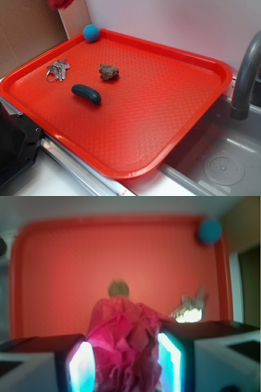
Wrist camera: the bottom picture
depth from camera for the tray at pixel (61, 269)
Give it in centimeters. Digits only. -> 25.5
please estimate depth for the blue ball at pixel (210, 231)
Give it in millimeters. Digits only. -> 233
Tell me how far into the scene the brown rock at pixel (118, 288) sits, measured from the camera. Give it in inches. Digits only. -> 9.9
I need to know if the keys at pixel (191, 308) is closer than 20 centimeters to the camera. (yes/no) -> No.
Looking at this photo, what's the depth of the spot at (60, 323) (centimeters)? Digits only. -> 24.9
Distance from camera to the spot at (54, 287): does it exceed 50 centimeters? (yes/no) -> No.
